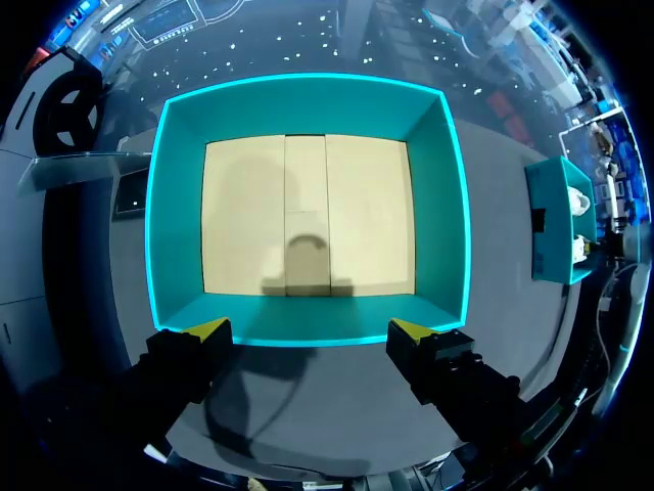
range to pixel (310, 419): 339mm
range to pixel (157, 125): 320mm
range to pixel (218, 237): 325mm
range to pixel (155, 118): 318mm
